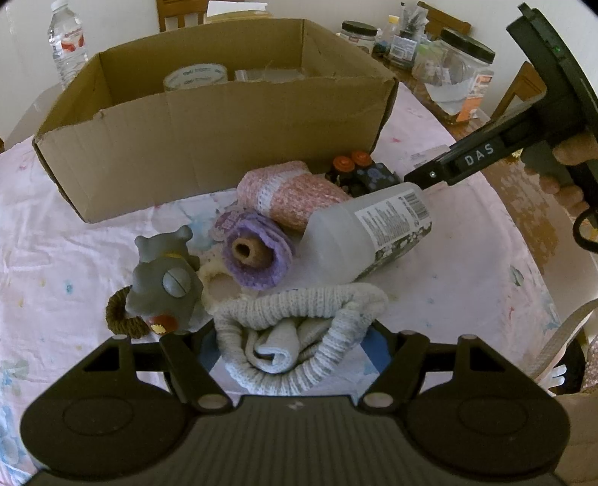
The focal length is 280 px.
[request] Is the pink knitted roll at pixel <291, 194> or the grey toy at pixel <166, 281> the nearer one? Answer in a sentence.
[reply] In the depth comparison of the pink knitted roll at pixel <291, 194> and the grey toy at pixel <166, 281>, the closer one is the grey toy.
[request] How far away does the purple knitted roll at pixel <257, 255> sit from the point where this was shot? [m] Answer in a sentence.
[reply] Relative to the camera, the purple knitted roll at pixel <257, 255> sits at a depth of 0.166 m.
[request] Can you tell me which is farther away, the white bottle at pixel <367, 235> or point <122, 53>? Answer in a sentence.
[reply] When the white bottle at pixel <367, 235> and point <122, 53> are compared by camera distance, the farther is point <122, 53>.
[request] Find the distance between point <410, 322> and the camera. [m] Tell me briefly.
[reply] From the lens, point <410, 322> is about 0.193 m away.
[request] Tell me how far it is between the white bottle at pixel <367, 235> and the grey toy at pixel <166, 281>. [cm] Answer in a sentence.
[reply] The vector from the white bottle at pixel <367, 235> to the grey toy at pixel <166, 281> has a length of 11.3 cm.
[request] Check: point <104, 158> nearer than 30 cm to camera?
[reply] yes
